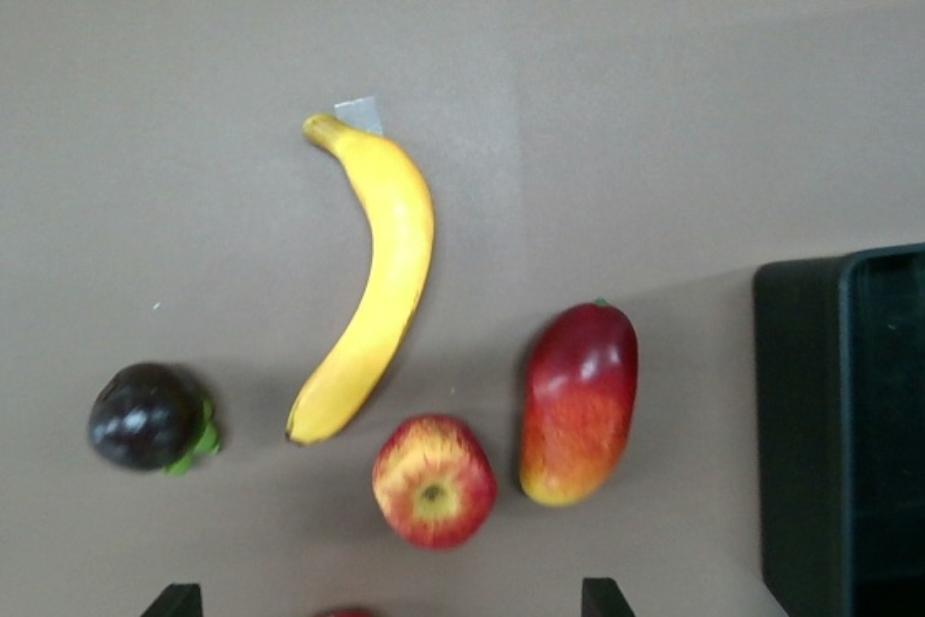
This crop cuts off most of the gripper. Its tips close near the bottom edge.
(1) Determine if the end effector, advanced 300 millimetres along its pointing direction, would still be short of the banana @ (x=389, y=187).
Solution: no
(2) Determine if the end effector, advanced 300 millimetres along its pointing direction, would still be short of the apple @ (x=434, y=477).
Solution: no
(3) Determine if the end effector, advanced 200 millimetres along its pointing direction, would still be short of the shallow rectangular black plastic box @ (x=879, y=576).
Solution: yes
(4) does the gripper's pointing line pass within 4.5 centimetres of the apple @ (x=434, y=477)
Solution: yes
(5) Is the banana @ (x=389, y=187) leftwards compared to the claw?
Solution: yes
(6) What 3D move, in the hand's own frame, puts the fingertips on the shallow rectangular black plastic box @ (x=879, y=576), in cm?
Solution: In the end effector's own frame, reaching the shallow rectangular black plastic box @ (x=879, y=576) takes a move of 30.9 centimetres to the right, 11.2 centimetres down and 25.7 centimetres forward.
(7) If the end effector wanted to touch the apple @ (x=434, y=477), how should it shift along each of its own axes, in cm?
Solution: The hand-frame displacement from the fingertips to the apple @ (x=434, y=477) is 0.9 centimetres to the right, 2.0 centimetres down and 18.0 centimetres forward.
